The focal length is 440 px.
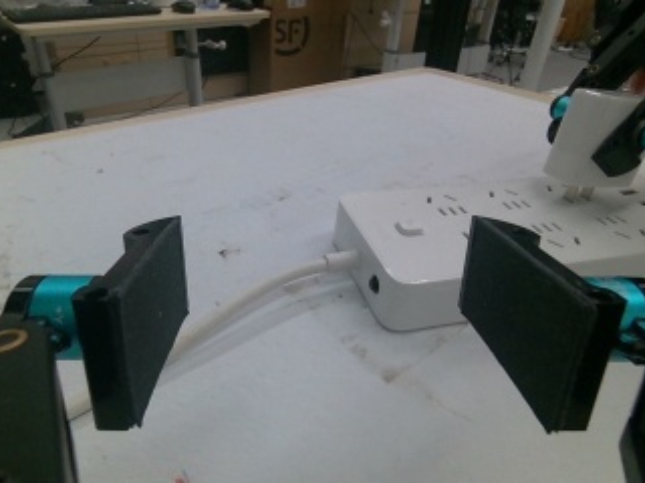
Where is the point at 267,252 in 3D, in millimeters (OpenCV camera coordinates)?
(-33, 7, 257)

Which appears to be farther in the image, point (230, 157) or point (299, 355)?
point (230, 157)

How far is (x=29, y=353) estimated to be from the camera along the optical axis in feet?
0.192

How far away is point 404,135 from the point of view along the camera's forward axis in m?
0.435

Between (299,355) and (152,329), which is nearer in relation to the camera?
(152,329)

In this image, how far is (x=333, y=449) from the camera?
0.159 meters

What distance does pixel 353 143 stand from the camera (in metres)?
0.408

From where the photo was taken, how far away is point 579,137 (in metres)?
0.245

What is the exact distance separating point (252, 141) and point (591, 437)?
0.325 m

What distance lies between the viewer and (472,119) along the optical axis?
0.487 metres

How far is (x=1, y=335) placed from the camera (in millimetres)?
63

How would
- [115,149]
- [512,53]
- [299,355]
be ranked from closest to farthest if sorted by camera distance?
[299,355], [115,149], [512,53]

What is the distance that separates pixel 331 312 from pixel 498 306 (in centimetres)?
12.5

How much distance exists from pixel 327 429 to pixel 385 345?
0.172 ft

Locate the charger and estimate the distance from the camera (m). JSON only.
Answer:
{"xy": [587, 129], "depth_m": 0.242}

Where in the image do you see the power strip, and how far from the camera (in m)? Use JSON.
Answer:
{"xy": [434, 258], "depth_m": 0.211}

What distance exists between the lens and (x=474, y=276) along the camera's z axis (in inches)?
4.70

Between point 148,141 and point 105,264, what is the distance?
188 mm

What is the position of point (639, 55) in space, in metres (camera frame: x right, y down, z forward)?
(0.181, -0.107, 0.265)
